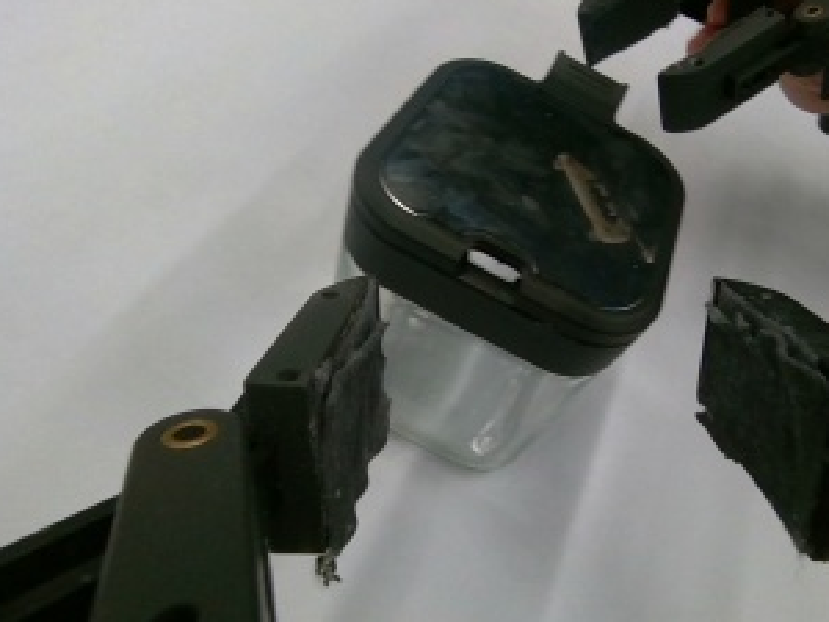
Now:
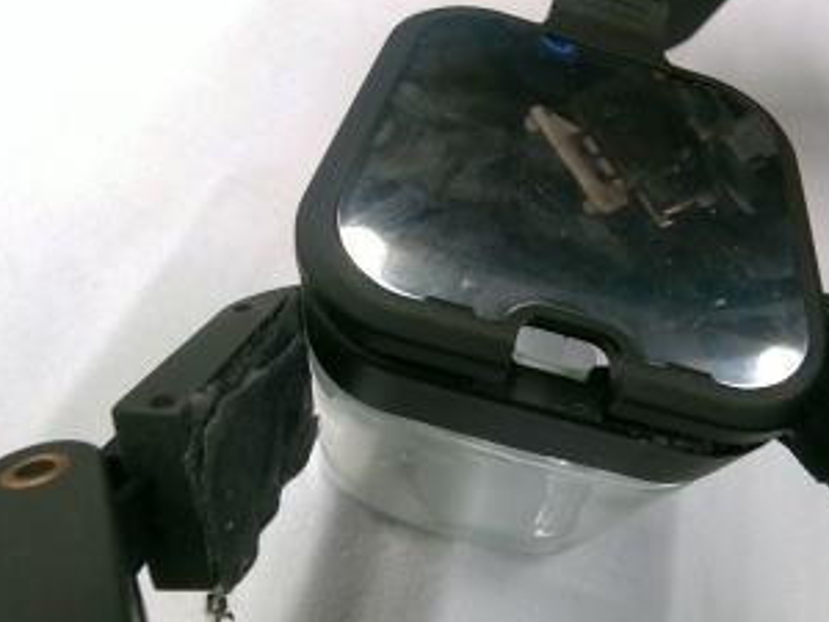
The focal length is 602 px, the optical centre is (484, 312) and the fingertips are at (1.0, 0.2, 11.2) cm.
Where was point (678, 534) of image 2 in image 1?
[586, 483]
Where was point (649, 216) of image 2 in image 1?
[568, 206]
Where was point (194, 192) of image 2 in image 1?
[263, 167]
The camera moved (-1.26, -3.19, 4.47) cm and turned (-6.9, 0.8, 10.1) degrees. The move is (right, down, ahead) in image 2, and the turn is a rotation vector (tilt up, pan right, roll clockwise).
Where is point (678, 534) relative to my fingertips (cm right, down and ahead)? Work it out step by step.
Same point in image 1: (586, 483)
Lens distortion: small
Without the rotation = (586, 483) rotated by (6.9, -0.8, -10.1) degrees = (596, 388)
Parallax in y = 388 − 534 = -146 px
Pixels from centre = 388 − 312 = 76 px
Depth = (focal length × move down − pixels from centre × move ahead) / parallax = (602 × (-3.19) − 76 × 4.47) / (-146) = (-1920.38 − 339.72) / (-146) = -2260.1 / (-146) = 15.5 cm
Right of the camera = (x − centre x) × depth / focal length = (678 − 484) × 15.5 / 602 = 5.0 cm
Down from the camera = (y − centre y) × depth / focal length = (534 − 312) × 15.5 / 602 = 5.7 cm
From the fingertips = (right, down, depth) − fingertips = (5.0, 5.7, 15.5) − (1.0, 0.2, 11.2) = (4.0, 5.5, 4.3) cm
Is that point where the fingertips would close? no
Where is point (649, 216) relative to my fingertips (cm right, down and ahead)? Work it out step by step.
Same point in image 1: (568, 206)
Lens distortion: small
Without the rotation = (568, 206) rotated by (6.9, -0.8, -10.1) degrees = (535, 117)
Parallax in x = 535 − 649 = -114 px
Pixels from centre = 535 − 484 = 51 px
Depth = (focal length × move right − pixels from centre × move ahead) / parallax = (602 × (-1.26) − 51 × 4.47) / (-114) = (-758.52 − 227.97) / (-114) = -986.49 / (-114) = 8.7 cm
Right of the camera = (x − centre x) × depth / focal length = (649 − 484) × 8.7 / 602 = 2.4 cm
Down from the camera = (y − centre y) × depth / focal length = (216 − 312) × 8.7 / 602 = -1.4 cm
From the fingertips = (right, down, depth) − fingertips = (2.4, -1.4, 8.7) − (1.0, 0.2, 11.2) = (1.4, -1.6, -2.5) cm
Is that point where the fingertips would close? no
